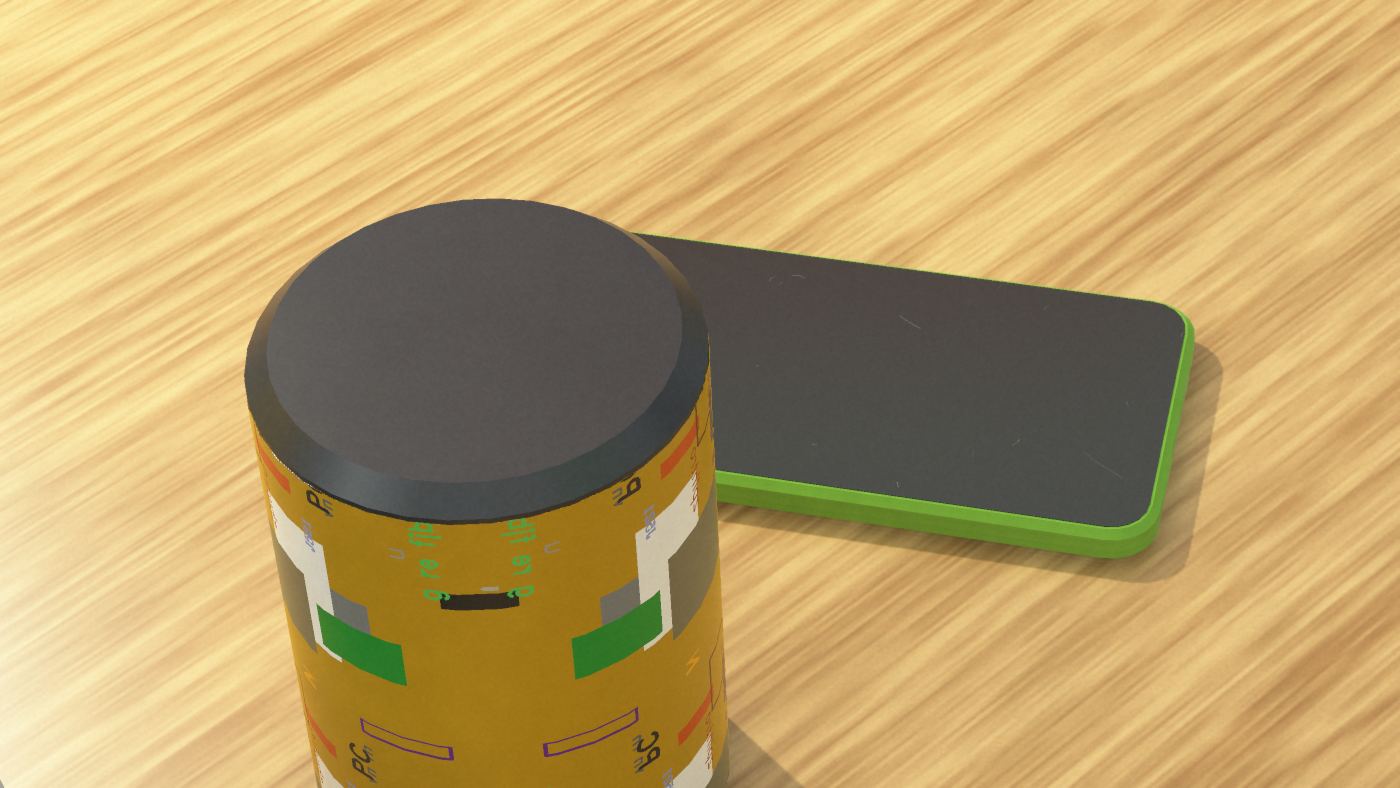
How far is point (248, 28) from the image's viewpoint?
77.3 centimetres

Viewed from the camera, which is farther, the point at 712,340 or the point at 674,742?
the point at 712,340

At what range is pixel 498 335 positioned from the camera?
1.749 ft

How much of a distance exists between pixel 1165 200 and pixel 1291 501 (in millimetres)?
91

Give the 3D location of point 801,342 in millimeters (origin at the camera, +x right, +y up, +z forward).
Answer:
(20, 10, 678)

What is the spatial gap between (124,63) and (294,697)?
0.20 metres

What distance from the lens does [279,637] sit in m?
0.64

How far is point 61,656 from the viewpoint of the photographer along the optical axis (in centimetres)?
63.6

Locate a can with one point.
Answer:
(495, 504)

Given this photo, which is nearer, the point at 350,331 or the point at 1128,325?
the point at 350,331

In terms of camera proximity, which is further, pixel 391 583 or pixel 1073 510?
pixel 1073 510

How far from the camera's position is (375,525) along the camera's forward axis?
51.4 cm

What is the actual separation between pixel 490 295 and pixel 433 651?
0.189ft

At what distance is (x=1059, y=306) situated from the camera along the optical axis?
2.241 feet

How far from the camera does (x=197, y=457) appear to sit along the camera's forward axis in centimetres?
67.3

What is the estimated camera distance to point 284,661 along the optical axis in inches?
24.91

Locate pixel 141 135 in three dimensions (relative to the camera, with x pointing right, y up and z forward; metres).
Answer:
(-0.124, 0.057, 0.747)

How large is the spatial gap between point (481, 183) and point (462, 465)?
0.23m
